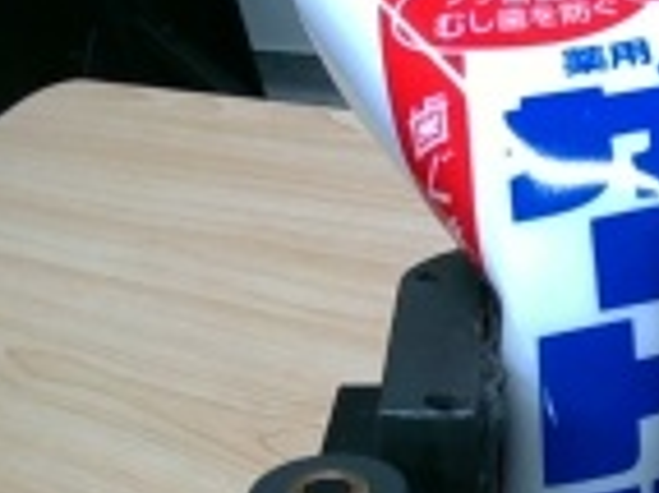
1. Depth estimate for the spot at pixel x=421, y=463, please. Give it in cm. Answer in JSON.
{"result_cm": 7.4}
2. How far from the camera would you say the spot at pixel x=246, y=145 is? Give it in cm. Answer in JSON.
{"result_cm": 47.7}
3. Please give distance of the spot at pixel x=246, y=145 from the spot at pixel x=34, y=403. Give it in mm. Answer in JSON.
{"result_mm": 162}
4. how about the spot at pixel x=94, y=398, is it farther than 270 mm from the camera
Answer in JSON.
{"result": true}
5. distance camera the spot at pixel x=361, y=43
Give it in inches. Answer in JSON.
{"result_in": 3.8}
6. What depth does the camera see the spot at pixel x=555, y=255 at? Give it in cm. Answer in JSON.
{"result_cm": 8.6}
